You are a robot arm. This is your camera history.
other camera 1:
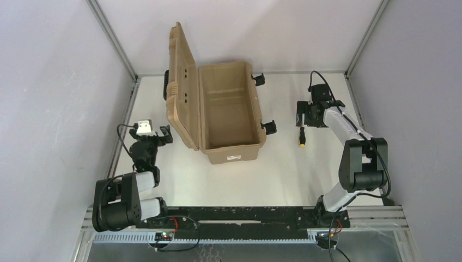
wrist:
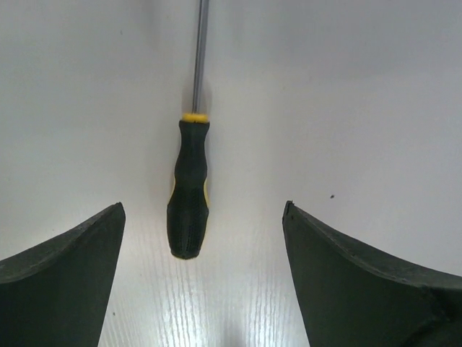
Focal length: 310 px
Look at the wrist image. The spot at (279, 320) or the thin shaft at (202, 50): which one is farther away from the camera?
I think the spot at (279, 320).
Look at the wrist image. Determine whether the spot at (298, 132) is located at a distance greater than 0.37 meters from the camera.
No.
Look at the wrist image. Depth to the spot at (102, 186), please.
Depth: 0.22 meters.
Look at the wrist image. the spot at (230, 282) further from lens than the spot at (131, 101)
Yes.
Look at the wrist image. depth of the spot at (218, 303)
Somewhere near 0.26 meters.
